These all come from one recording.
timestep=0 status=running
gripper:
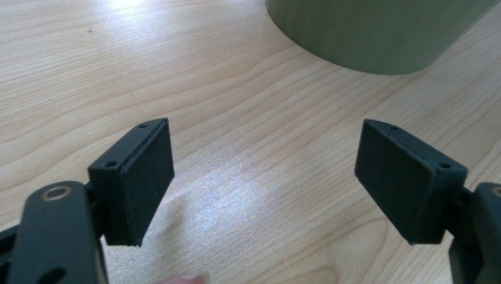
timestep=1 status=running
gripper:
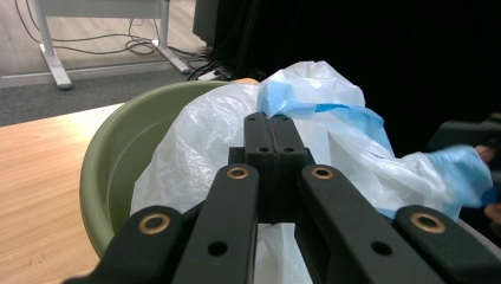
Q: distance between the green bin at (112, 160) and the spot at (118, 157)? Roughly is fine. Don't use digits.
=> One centimetre.
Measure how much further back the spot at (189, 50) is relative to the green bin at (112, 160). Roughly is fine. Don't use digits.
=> One hundred ninety-six centimetres.
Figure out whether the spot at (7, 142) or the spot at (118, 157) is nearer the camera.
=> The spot at (118, 157).
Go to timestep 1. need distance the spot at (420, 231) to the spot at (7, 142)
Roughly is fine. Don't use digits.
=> Fifty centimetres.
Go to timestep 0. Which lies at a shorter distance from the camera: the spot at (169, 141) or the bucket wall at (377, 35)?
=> The spot at (169, 141).
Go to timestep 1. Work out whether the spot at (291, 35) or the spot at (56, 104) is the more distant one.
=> The spot at (291, 35).
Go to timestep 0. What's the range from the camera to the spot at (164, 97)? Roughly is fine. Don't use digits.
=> Sixteen centimetres.
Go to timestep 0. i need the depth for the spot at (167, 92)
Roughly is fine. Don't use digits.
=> Sixteen centimetres.
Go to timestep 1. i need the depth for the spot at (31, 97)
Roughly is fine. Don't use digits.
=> One hundred twenty-nine centimetres.
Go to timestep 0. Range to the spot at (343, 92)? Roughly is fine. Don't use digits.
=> Eighteen centimetres.
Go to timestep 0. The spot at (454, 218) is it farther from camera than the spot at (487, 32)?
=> No.
